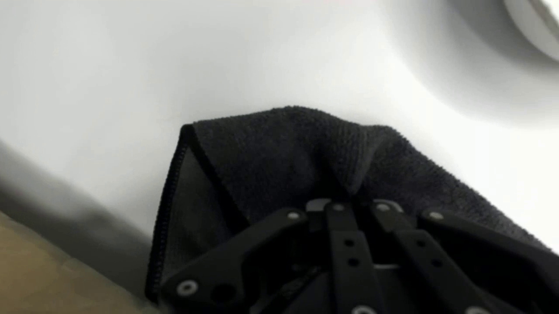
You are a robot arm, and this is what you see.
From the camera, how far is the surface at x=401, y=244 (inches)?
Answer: 4 in
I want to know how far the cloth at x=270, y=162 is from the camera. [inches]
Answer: 6 in
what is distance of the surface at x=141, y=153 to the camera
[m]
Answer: 0.18 m
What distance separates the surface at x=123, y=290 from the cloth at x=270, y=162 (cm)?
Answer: 9 cm
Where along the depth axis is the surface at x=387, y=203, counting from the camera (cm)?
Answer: 13 cm
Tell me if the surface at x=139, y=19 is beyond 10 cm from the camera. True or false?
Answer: true
